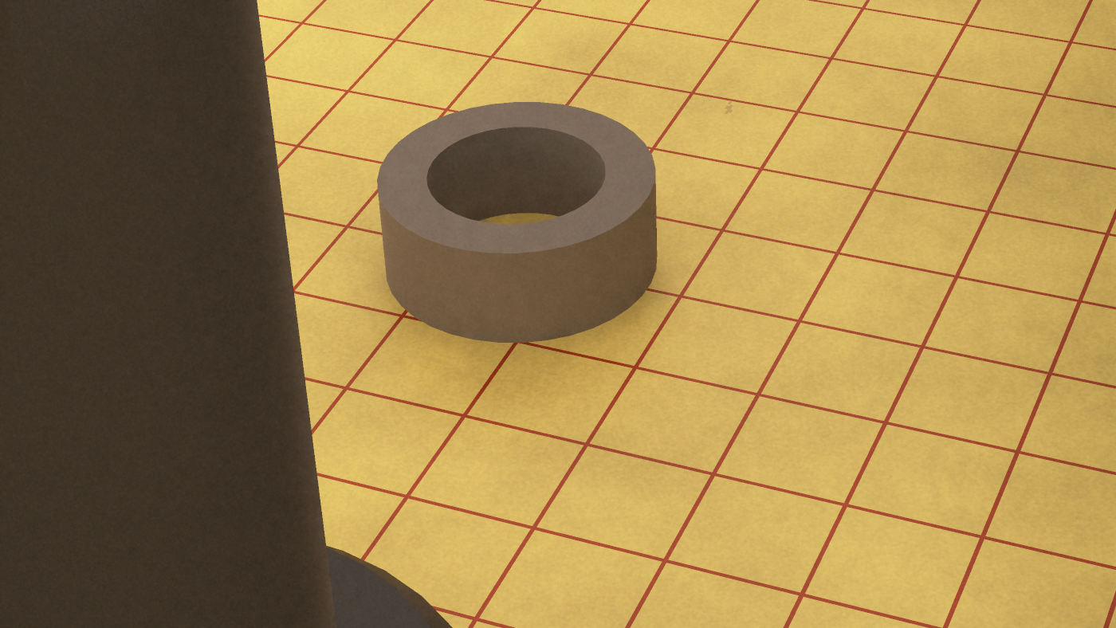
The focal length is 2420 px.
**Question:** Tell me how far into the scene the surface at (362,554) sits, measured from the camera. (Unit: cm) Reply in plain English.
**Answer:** 38.0 cm from the camera.

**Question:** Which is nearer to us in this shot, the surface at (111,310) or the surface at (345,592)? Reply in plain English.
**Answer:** the surface at (111,310)

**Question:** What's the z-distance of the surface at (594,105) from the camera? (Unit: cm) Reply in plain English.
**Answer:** Depth: 48.6 cm.

